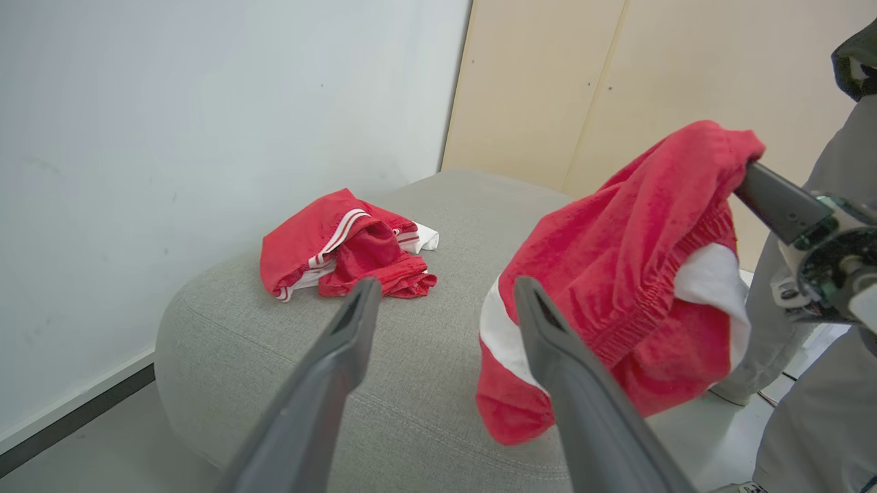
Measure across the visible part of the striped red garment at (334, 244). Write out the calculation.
Real size ~ 19.5 cm
Endpoints: (262, 246), (415, 243)
Apparent size = sqrt((415 - 262)**2 + (246 - 243)**2) = 153 px
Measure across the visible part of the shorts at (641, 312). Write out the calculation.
Real size ~ 13.5 cm
Endpoints: (570, 203), (696, 396)
Apparent size = sqrt((696 - 570)**2 + (396 - 203)**2) = 230 px
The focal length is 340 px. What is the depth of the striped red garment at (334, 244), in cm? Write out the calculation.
Depth = focal length * real size / apparent size = 340 * 19.5 / 153 = 43.3 cm
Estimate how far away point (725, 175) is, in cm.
16.1
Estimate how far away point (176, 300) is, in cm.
40.3
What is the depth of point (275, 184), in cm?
76.3
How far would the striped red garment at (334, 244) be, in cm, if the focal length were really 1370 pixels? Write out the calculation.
Depth = focal length * real size / apparent size = 1370 * 19.5 / 153 = 174.6 cm
